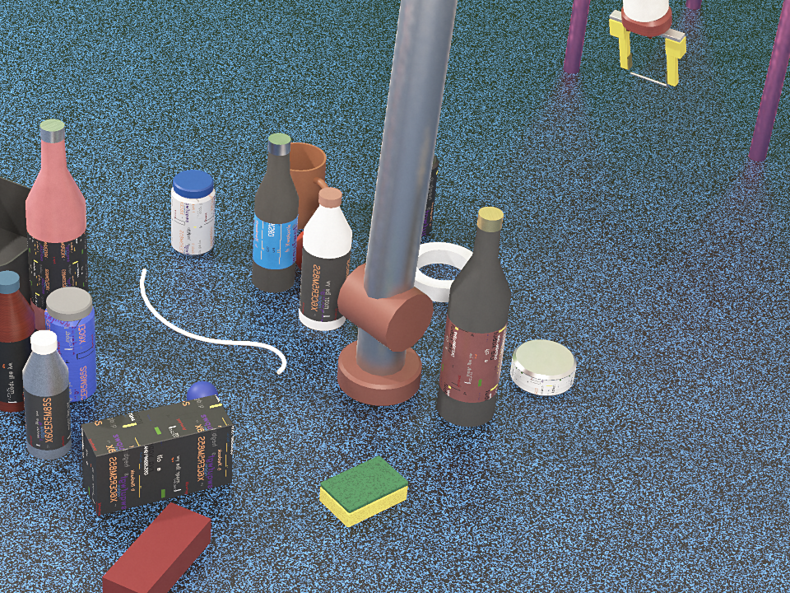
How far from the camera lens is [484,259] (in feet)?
6.919

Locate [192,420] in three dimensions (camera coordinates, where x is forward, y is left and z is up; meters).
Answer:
(2.059, 0.239, -0.146)

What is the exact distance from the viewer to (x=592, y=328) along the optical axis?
7.964 ft

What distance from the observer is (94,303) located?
7.823 ft

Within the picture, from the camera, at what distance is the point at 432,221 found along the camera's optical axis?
2.581 metres

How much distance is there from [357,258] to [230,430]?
1.719ft

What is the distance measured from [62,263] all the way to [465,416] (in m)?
0.553

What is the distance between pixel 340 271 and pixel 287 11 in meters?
0.940

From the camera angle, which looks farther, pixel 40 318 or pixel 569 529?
pixel 40 318

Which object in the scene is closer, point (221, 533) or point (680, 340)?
point (221, 533)

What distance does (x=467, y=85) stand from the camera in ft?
9.715

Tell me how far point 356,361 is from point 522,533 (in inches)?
13.27

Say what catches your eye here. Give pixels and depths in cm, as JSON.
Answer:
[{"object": "box", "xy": [156, 454], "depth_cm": 203.4}, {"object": "sponge", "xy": [363, 491], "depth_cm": 207.7}]

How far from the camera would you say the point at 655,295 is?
2503 millimetres

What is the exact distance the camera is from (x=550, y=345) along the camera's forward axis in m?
2.329

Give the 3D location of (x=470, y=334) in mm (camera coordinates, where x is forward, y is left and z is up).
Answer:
(2150, -92, -47)

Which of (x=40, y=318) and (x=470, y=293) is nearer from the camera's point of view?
(x=470, y=293)

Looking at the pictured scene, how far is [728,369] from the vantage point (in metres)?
2.375
